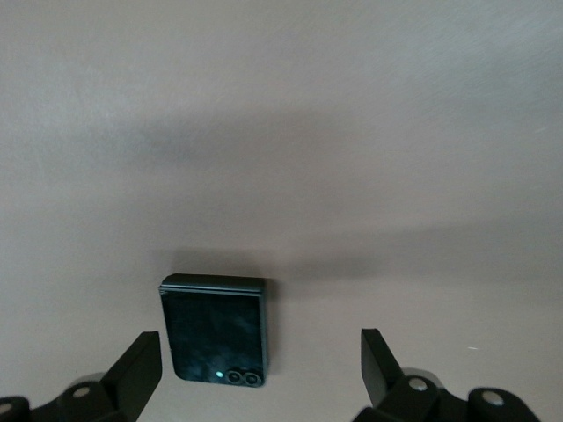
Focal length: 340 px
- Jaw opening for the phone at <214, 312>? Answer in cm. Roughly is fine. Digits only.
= 7
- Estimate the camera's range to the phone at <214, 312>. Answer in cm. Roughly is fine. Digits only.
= 23
